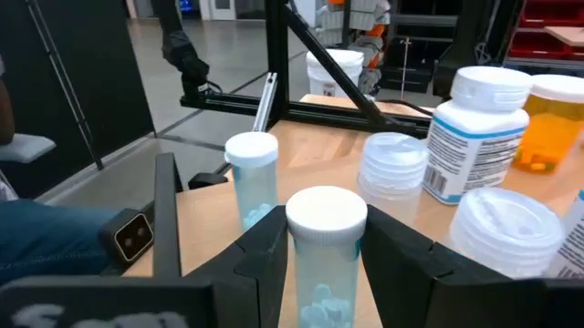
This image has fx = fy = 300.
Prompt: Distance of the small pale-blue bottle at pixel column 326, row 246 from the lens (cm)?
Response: That's 8.6 cm.

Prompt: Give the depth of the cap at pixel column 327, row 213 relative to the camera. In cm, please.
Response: Its depth is about 8.9 cm.

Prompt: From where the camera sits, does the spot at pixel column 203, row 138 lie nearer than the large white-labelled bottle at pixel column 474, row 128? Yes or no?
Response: No

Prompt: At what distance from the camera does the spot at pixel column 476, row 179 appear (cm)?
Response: It's about 18.3 cm away.

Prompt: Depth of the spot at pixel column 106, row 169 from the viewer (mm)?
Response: Around 2053 mm.

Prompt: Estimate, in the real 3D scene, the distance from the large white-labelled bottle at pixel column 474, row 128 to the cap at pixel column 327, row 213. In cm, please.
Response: Straight line: 12.5 cm.

